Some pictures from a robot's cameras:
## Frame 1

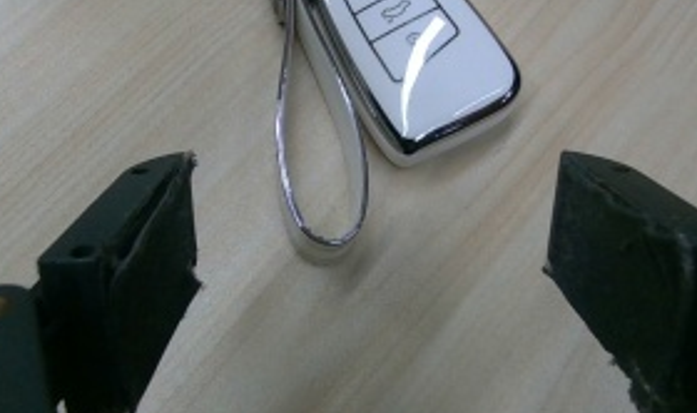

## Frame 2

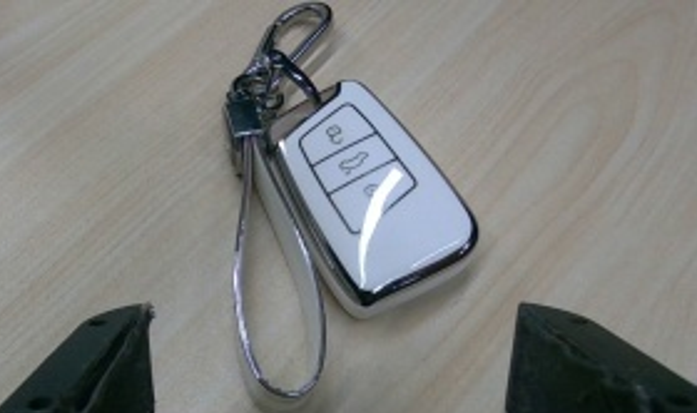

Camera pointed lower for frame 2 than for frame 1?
no

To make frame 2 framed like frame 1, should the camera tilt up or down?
down

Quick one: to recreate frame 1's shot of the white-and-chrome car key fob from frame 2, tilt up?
no

